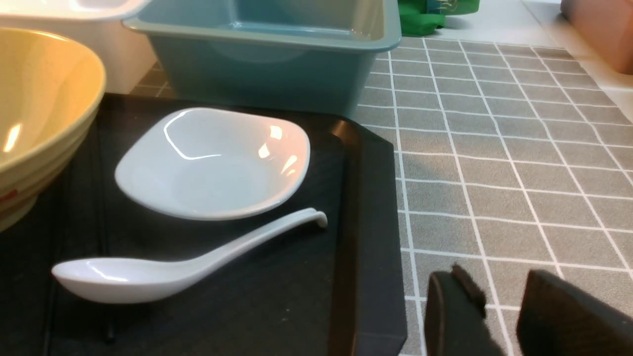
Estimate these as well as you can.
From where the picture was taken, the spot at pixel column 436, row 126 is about 0.437 m away.
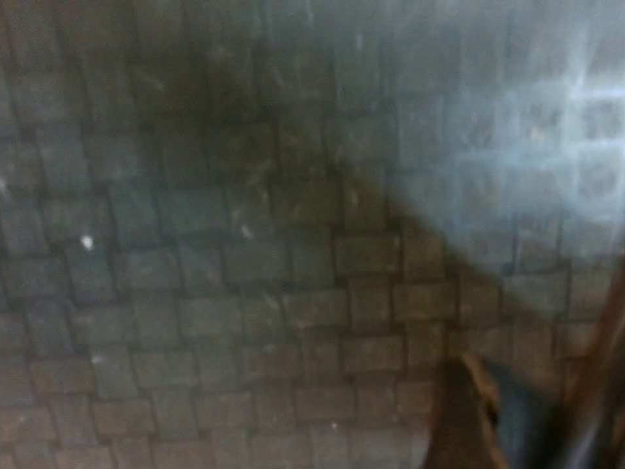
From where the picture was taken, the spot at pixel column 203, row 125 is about 0.106 m away.
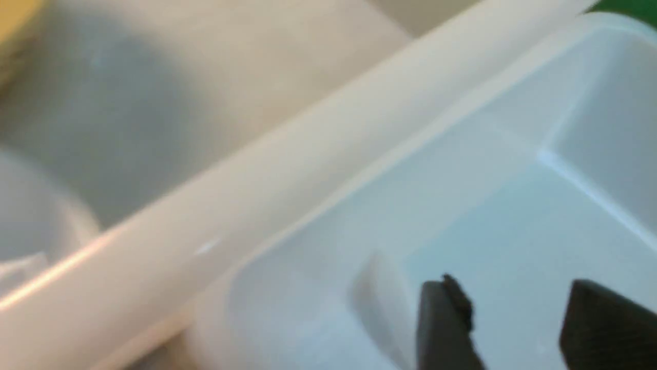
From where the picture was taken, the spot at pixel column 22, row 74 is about 0.316 m away.
